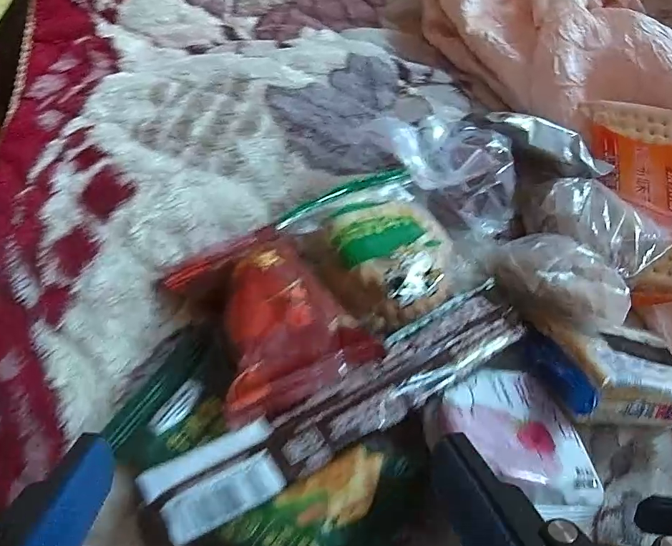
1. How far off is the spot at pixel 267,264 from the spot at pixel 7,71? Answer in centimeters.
Best guess: 47.2 centimeters.
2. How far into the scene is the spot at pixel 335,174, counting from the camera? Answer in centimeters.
Estimated at 20.7 centimeters.
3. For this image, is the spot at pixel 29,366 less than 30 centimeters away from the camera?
Yes
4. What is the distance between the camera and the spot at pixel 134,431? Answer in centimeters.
Estimated at 12.3 centimeters.
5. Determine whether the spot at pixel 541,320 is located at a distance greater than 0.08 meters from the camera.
Yes
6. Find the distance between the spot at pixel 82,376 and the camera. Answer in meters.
About 0.143 meters from the camera.
